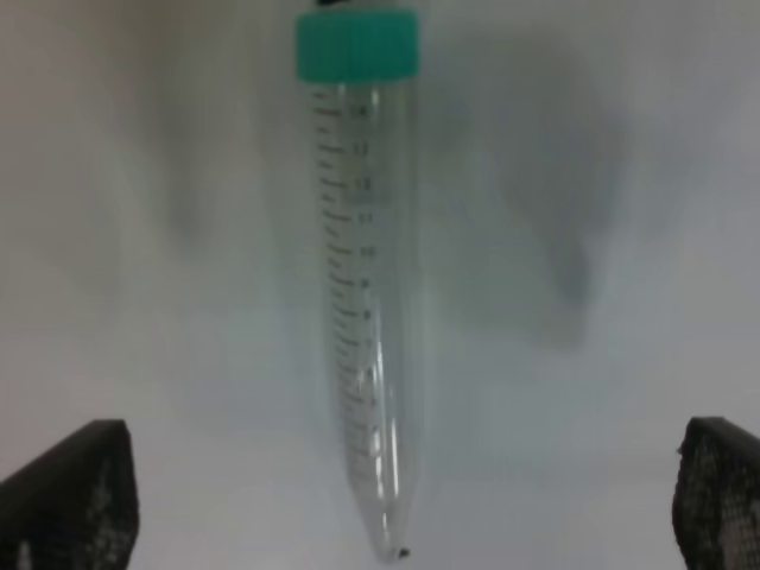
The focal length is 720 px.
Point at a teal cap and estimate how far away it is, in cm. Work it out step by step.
Pixel: (344, 46)
Opposite edges: (297, 48), (416, 45)
Apparent size = √((416 − 297)² + (48 − 45)²) = 119 px
True size ≈ 2.3 cm
Distance = focal length × true size ÷ apparent size = 720 × 2.3 ÷ 119 = 13.9 cm
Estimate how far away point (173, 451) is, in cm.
17.3
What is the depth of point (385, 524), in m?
0.18
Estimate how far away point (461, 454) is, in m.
0.17
